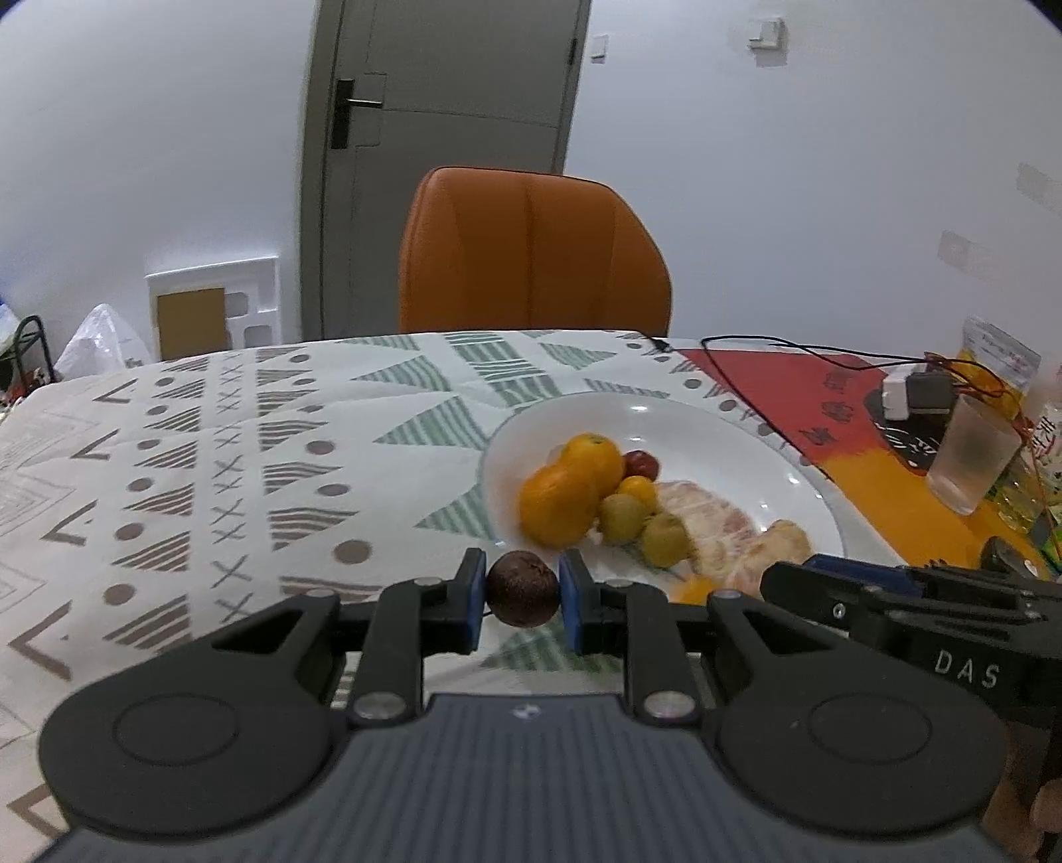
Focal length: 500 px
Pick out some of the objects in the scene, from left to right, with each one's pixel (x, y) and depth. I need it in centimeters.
gray door: [479, 83]; 127.2 cm
orange leather chair: [481, 248]; 67.0 cm
orange fruit: [558, 503]; 23.2 cm
orange fruit: [599, 454]; 27.0 cm
white light switch: [599, 44]; 121.6 cm
green fruit: [622, 518]; 24.3 cm
dark red fruit: [640, 463]; 28.8 cm
orange fruit: [641, 488]; 26.4 cm
green fruit: [664, 542]; 23.8 cm
white plate: [688, 442]; 31.7 cm

